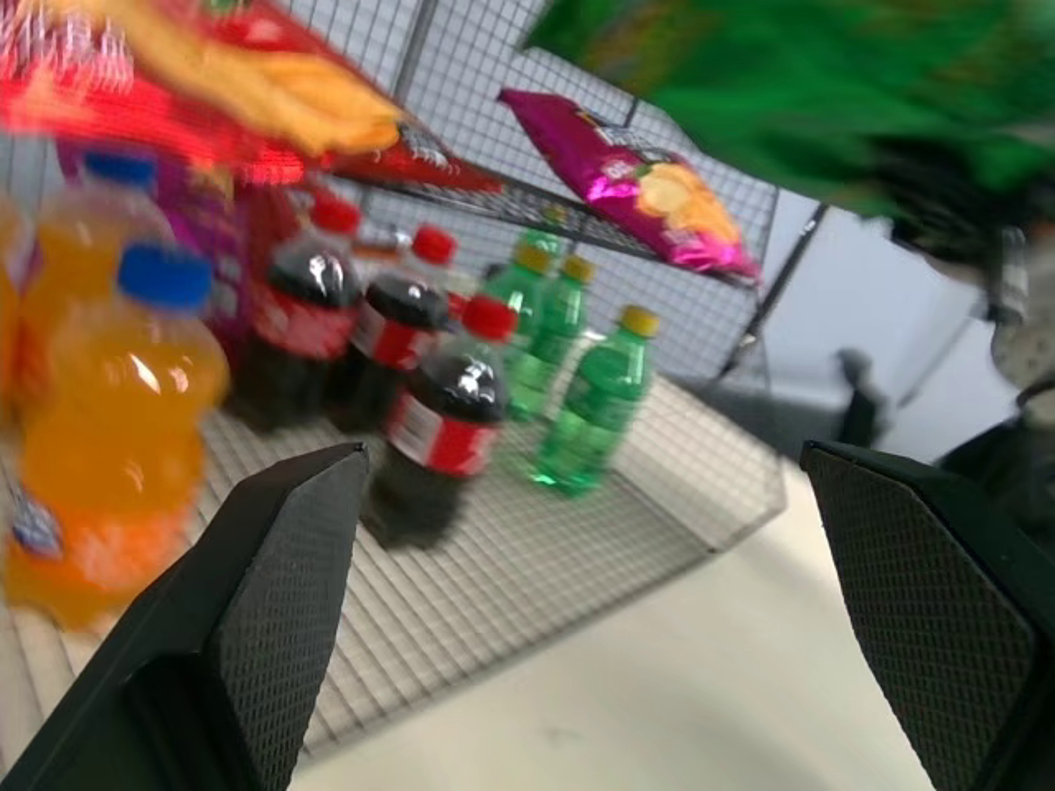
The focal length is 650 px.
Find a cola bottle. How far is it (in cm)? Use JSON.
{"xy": [440, 432], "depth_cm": 35.6}
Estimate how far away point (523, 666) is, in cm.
33.8
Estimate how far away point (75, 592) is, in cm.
24.7
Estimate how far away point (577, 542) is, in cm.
46.3
